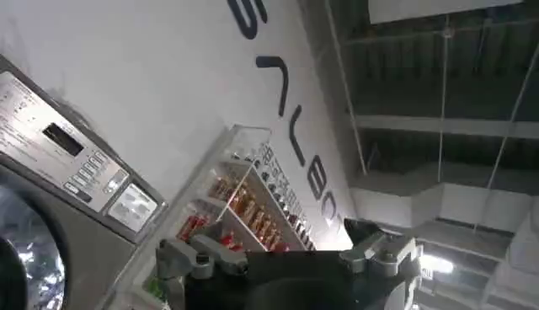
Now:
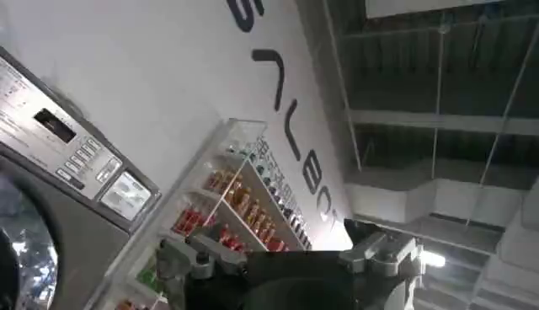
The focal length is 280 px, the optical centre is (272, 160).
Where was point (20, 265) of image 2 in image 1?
[27, 276]
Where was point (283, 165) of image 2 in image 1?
[287, 171]
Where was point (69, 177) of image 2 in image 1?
[77, 190]
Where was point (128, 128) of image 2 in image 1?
[134, 137]
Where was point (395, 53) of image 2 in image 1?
[399, 58]
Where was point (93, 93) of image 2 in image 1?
[100, 103]
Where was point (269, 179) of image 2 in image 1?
[274, 186]
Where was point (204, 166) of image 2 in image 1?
[209, 173]
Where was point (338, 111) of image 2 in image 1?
[342, 116]
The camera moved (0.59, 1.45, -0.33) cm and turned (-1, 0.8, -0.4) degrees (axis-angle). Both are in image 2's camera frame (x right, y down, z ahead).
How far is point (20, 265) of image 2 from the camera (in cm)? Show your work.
Match in image 1: (27, 276)
Lens distortion: small
Corrected for the turn = (27, 276) rotated by (1, -0.8, 0.4) degrees = (21, 270)
Parallax in y = 270 - 265 = 5 px, too small to triangulate
Depth by eye ~ 53.0 cm
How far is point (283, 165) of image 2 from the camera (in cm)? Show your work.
Match in image 1: (287, 171)
Lens distortion: small
Corrected for the turn = (287, 171) rotated by (1, -0.8, 0.4) degrees = (283, 166)
Parallax in y = 166 - 165 = 1 px, too small to triangulate
Depth by eye ~ 302.0 cm
